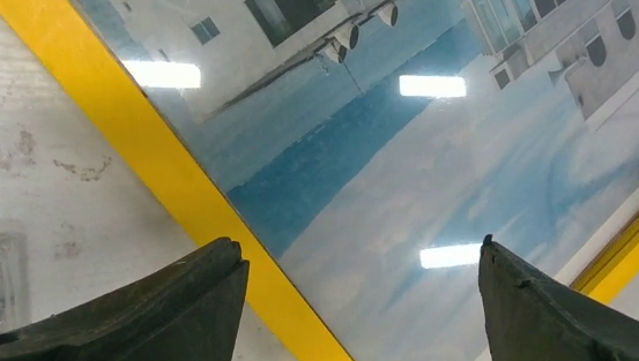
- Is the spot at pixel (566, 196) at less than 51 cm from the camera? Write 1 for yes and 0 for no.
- 1
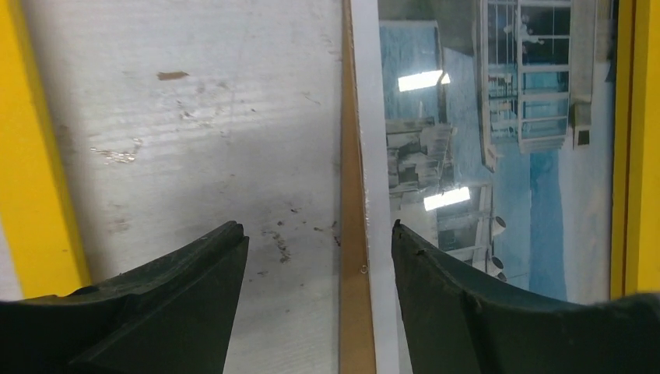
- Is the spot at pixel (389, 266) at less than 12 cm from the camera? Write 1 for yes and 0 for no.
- 0
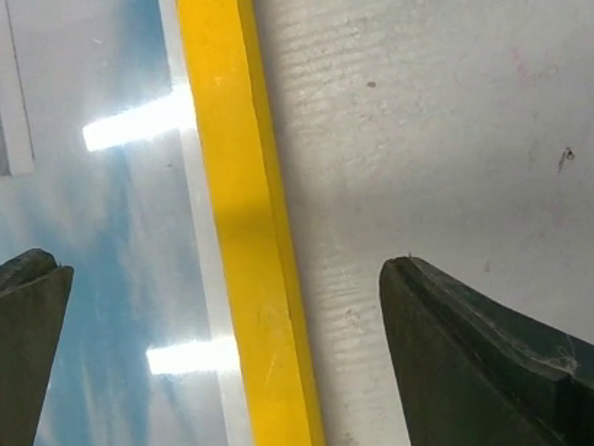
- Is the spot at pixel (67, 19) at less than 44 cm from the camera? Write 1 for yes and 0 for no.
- 1
